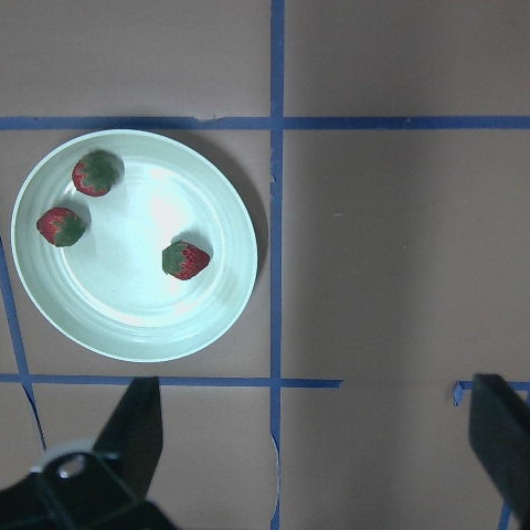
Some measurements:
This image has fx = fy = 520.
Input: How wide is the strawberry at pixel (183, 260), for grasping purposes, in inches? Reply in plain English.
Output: Width-wise, the strawberry at pixel (183, 260) comes in at 1.4 inches.
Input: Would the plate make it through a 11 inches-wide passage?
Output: Yes.
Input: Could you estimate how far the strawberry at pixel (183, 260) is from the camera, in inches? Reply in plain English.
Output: The scene depth at the strawberry at pixel (183, 260) is 16.0 inches.
